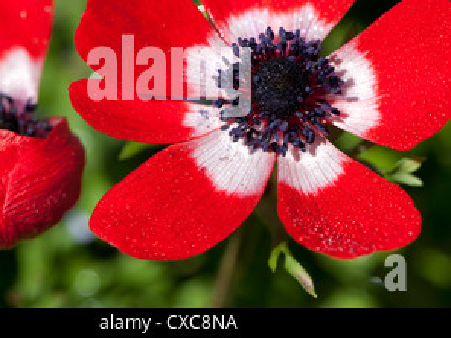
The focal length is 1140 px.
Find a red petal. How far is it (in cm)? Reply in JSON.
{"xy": [183, 198], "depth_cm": 16.0}
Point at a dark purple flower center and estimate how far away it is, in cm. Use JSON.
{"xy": [279, 92], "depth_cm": 16.5}
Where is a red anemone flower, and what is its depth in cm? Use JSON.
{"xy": [287, 81], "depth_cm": 16.5}
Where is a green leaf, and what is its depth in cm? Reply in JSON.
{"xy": [291, 267], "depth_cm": 15.2}
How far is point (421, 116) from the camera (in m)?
0.157
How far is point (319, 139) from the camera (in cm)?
16.6
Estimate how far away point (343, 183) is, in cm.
15.9
